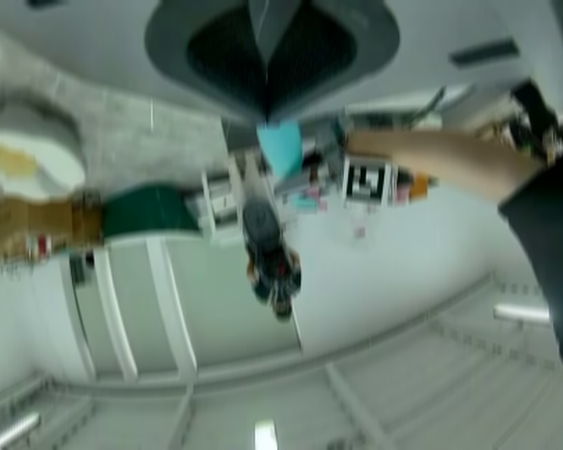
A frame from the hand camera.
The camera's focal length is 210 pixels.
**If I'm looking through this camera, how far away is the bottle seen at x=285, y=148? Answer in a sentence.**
The camera sees the bottle seen at x=285, y=148 at a depth of 1.2 ft.

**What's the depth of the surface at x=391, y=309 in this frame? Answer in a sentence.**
The image puts the surface at x=391, y=309 at a depth of 9.4 ft.

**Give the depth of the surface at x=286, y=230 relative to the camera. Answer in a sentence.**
Measured from the camera, the surface at x=286, y=230 is 9.3 ft away.

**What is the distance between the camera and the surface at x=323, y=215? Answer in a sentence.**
The depth of the surface at x=323, y=215 is 9.6 ft.

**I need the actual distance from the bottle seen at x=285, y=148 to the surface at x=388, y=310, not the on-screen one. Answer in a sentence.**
Measured point to point, the bottle seen at x=285, y=148 and the surface at x=388, y=310 are 10.9 ft apart.

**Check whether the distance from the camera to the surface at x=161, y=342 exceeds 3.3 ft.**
Yes.

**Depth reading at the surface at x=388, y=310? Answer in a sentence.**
The surface at x=388, y=310 sits 9.4 ft from the camera.

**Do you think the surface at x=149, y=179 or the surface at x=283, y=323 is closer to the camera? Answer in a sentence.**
Out of the surface at x=149, y=179 and the surface at x=283, y=323, closest to the camera is the surface at x=149, y=179.

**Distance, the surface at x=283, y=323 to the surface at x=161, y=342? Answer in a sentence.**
The 3D distance between the surface at x=283, y=323 and the surface at x=161, y=342 comes to 6.0 ft.

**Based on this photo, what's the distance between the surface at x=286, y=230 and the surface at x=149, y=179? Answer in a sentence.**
The vector from the surface at x=286, y=230 to the surface at x=149, y=179 has a length of 5.9 ft.

